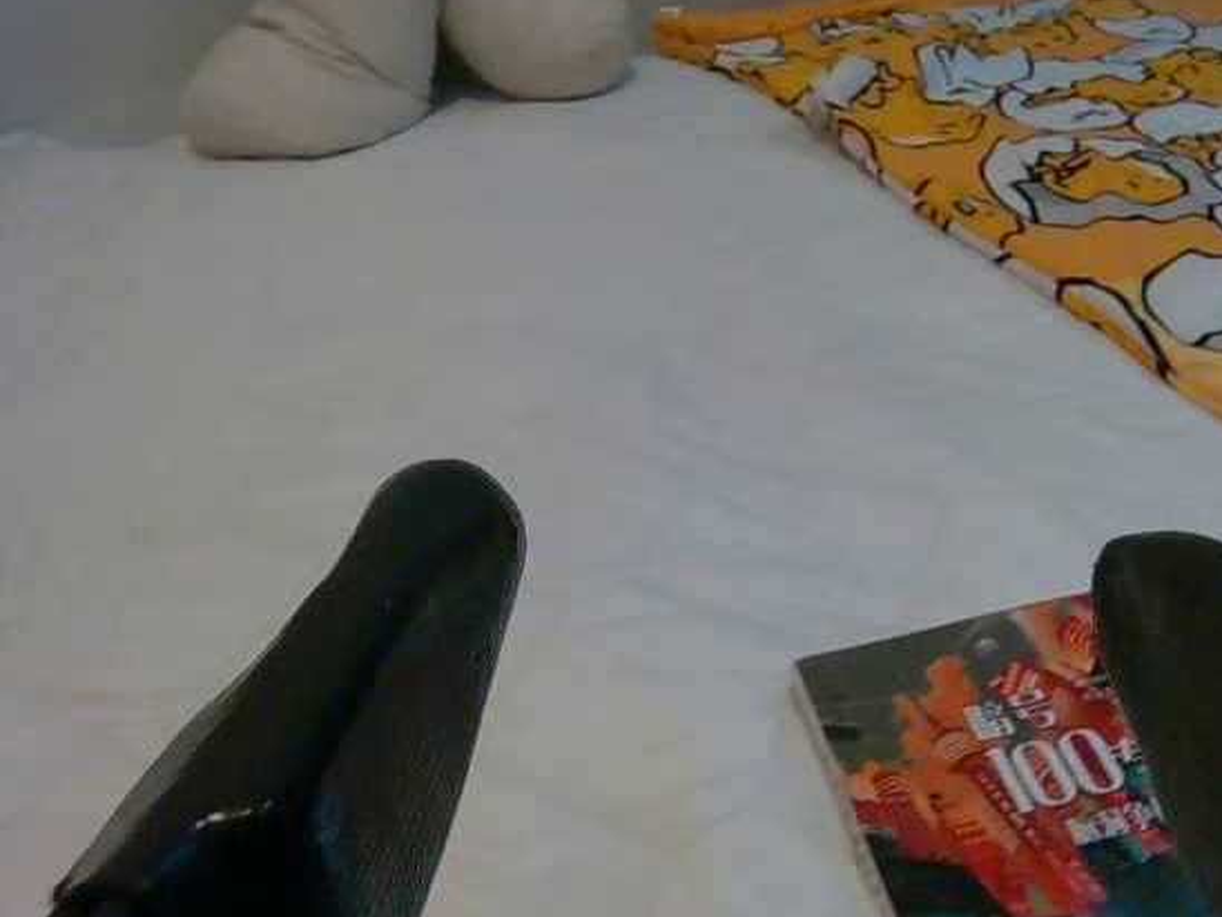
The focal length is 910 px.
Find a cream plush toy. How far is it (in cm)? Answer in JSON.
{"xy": [404, 39], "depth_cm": 92.2}
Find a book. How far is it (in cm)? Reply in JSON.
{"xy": [1017, 795], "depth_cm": 31.4}
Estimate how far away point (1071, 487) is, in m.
0.447
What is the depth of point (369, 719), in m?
0.065
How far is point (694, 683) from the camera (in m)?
0.365
